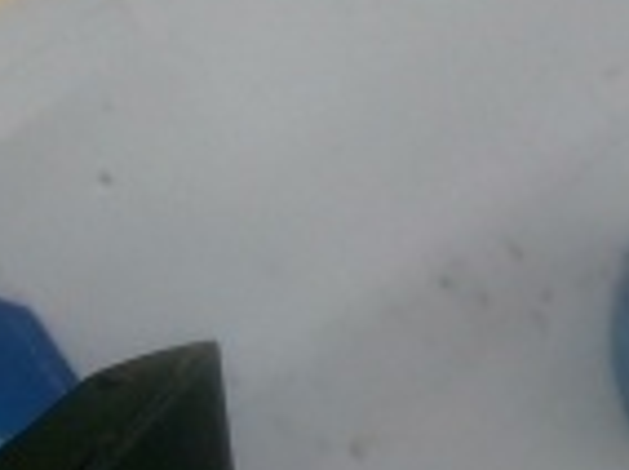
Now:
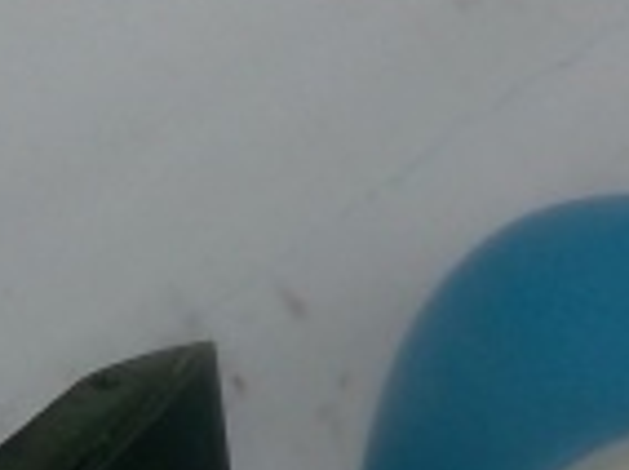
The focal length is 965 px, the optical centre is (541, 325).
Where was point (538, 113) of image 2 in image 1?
out of view
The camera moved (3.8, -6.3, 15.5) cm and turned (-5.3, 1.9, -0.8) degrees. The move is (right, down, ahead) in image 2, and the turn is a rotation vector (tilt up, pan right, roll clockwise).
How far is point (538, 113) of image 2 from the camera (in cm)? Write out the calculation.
Same point in image 1: out of view, so can't triangulate
Depth by eye ≈ 24.2 cm
